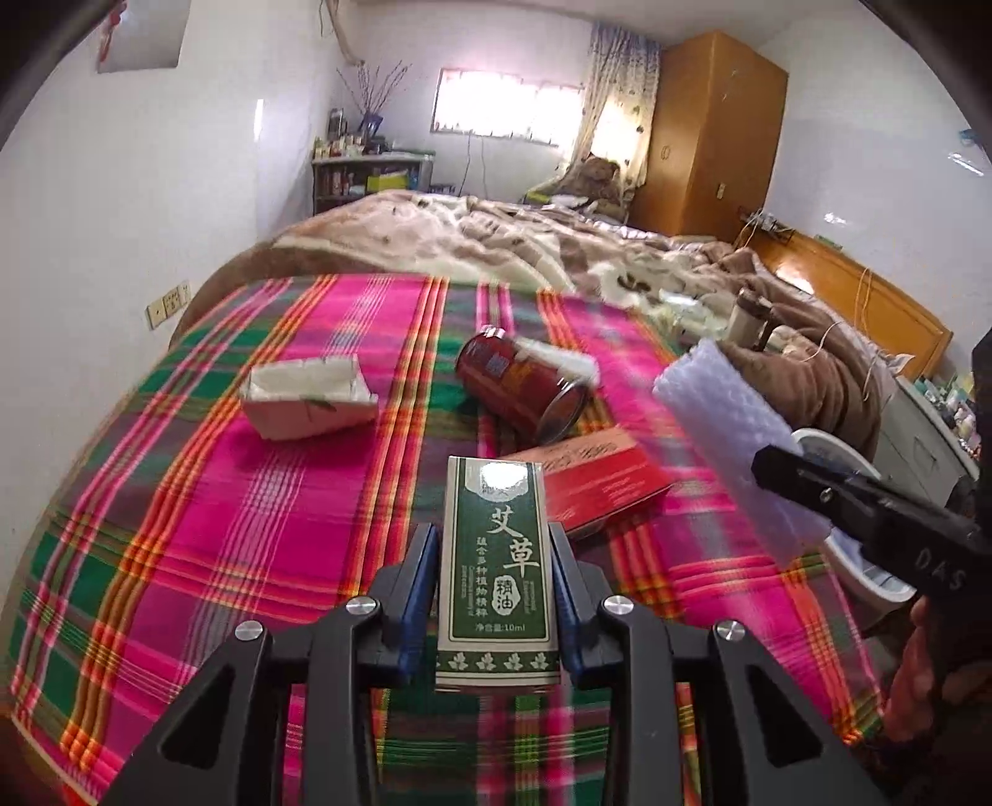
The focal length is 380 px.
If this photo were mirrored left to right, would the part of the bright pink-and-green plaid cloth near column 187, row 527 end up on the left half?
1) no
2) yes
1) no
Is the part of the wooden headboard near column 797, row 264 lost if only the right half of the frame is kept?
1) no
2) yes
1) no
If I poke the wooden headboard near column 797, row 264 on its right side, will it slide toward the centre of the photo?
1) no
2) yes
2) yes
